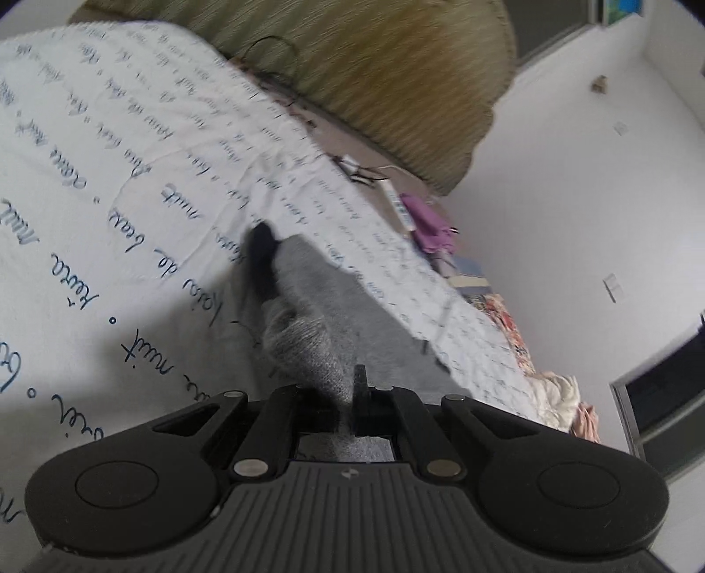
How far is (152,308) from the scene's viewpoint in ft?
0.623

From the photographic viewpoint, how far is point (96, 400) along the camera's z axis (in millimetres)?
131

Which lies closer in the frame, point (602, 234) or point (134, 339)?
point (134, 339)

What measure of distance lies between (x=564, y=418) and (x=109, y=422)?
102.6 centimetres

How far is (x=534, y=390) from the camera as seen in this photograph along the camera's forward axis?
814 mm

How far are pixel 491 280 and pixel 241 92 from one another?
6.197 feet

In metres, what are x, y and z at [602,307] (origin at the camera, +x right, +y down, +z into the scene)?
(1.611, 0.074, 1.604)

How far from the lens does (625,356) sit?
152.5 cm

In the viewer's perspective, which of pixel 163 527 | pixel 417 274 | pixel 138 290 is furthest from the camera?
pixel 417 274

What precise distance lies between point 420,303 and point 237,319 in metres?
0.378

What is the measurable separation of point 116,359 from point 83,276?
0.191ft

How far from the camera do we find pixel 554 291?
1765 millimetres

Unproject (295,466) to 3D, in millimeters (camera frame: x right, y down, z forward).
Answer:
(-11, 35, 61)

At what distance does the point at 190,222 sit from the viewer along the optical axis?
252mm

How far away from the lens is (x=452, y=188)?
205.2 cm

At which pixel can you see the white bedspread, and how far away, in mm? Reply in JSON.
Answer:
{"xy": [132, 146], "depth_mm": 230}

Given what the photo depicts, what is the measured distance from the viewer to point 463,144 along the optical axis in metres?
1.520

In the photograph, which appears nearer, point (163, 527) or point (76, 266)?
point (163, 527)
